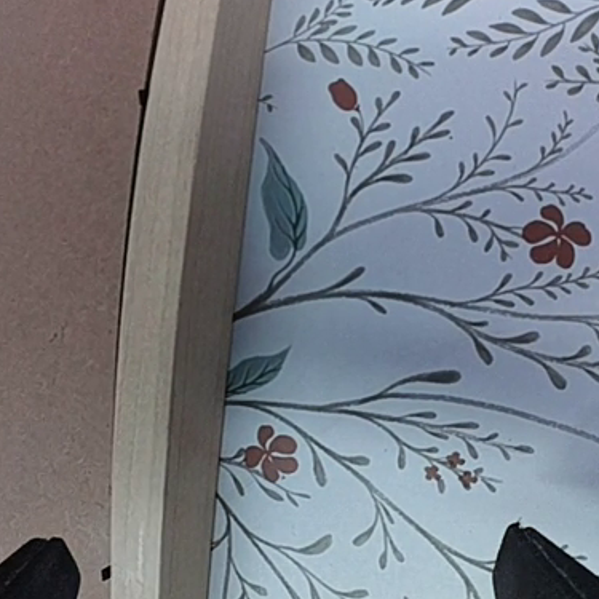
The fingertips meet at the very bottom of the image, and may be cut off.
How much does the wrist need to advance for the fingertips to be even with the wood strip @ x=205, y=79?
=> 0.07 m forward.
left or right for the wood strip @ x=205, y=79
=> Left!
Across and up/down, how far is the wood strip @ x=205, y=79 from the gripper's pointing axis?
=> 0.02 m left, then 0.08 m up.
